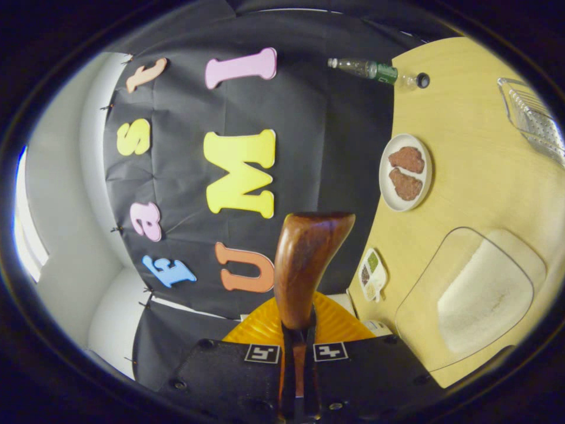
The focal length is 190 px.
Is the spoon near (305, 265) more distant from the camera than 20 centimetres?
No
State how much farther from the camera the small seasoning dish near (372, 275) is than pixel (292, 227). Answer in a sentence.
The gap is 48.4 centimetres.
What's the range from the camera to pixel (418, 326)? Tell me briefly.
Estimated at 26.0 centimetres.
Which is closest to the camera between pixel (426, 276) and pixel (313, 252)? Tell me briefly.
Pixel (313, 252).
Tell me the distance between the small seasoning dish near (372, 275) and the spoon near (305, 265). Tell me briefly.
Best guess: 60.6 centimetres.
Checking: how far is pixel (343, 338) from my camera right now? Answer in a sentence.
The depth is 6.6 centimetres.
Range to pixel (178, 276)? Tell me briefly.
Close to 86.8 centimetres.
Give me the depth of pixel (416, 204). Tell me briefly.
Around 34.7 centimetres.
